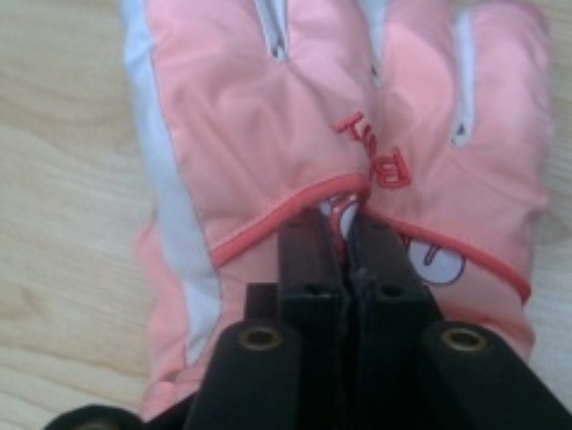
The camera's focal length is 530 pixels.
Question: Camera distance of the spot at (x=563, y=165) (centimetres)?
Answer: Roughly 14.2 cm from the viewpoint.

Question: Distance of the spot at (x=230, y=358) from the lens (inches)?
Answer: Maybe 2.6 in.

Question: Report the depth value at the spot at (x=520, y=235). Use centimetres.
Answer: 10.7 cm.

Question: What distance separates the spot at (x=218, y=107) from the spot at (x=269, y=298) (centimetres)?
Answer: 5.1 cm or so.

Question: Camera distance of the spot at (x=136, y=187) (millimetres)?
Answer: About 156 mm.

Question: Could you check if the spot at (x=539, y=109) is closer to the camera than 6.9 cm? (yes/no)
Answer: No.

